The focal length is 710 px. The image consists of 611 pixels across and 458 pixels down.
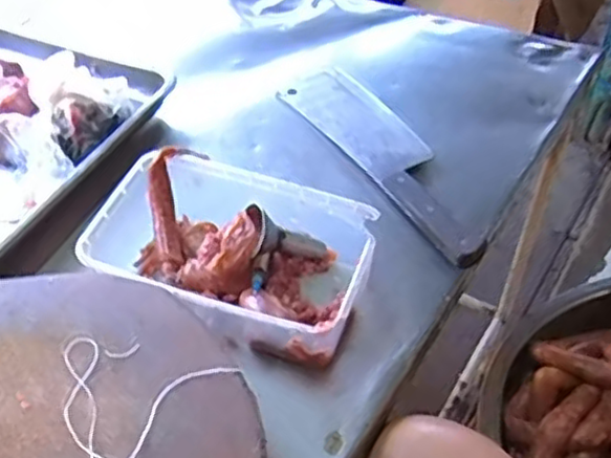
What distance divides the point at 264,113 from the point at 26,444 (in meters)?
0.52

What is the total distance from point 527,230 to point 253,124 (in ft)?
1.75

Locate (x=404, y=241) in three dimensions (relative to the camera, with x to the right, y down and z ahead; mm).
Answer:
(97, 14, 725)

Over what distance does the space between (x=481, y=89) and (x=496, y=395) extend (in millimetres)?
385

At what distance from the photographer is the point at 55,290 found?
570mm

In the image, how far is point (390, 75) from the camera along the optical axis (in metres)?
0.92

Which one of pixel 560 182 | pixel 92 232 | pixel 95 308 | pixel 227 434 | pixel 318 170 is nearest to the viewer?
pixel 227 434

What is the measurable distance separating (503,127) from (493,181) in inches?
4.09

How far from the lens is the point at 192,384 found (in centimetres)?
50.5

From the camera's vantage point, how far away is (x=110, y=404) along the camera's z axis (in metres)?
0.49

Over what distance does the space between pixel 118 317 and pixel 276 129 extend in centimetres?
37.2

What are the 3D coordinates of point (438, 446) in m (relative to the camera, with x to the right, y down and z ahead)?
(0.106, 0.175, 0.563)

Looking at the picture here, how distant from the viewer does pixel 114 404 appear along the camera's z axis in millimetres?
492

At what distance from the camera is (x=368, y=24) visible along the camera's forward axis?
3.287ft

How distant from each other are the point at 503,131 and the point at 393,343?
0.34 m

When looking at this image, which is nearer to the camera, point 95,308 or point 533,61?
point 95,308

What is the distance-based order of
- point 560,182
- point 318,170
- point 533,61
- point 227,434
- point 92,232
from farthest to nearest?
1. point 560,182
2. point 533,61
3. point 318,170
4. point 92,232
5. point 227,434

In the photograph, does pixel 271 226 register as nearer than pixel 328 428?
No

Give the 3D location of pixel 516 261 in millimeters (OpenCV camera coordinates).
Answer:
(340, 56, 1189)

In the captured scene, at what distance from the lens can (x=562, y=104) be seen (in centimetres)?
87.2

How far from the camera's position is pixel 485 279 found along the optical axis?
1.24 m

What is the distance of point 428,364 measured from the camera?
4.567ft

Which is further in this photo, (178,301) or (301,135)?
(301,135)
